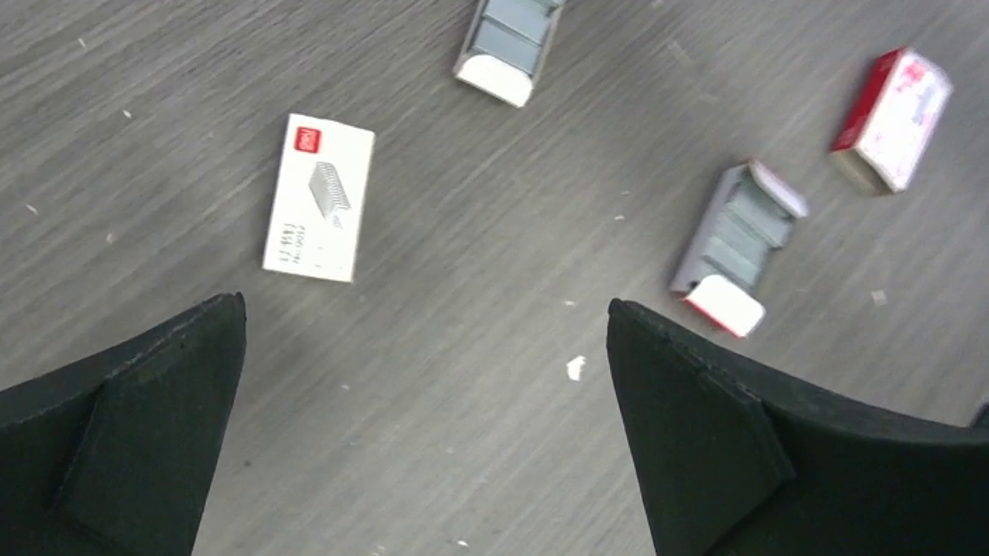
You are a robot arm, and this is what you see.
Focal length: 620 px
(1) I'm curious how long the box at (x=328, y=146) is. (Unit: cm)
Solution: 5.4 centimetres
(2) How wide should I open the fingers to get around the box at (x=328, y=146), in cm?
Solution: 2.9 centimetres
